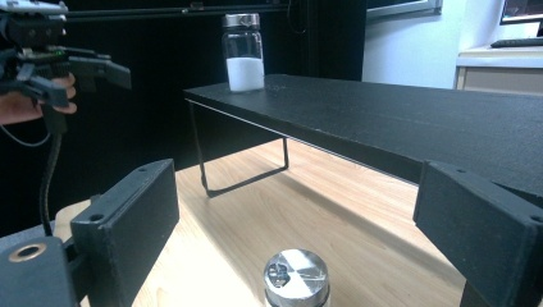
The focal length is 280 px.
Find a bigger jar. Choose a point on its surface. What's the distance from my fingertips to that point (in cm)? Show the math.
Where the fingertips would meet: at (293, 169), depth ≈ 11.2 cm
Bigger jar: at (243, 53), depth ≈ 47.4 cm
Forward = object depth − fingertip depth = 47.4 − 11.2 = 36.2 cm
Right of the fingertips ≈ -5.5 cm
Down from the fingertips ≈ -17.8 cm
Total distance = √(forward² + right² + down²) = √(36.2² + (-5.5)² + (-17.8)²) = 40.7 cm
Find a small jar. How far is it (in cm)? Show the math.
Position in the image: (296, 275)
Opposite edges: (264, 278), (328, 278)
Span in the image = 328 − 264 = 64 px
Real span ≈ 6.2 cm
Depth = focal length × real span / span in the image = 280 × 6.2 / 64 = 27.1 cm
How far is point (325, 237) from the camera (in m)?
0.497
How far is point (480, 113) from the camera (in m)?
0.259
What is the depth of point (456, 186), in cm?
8.1
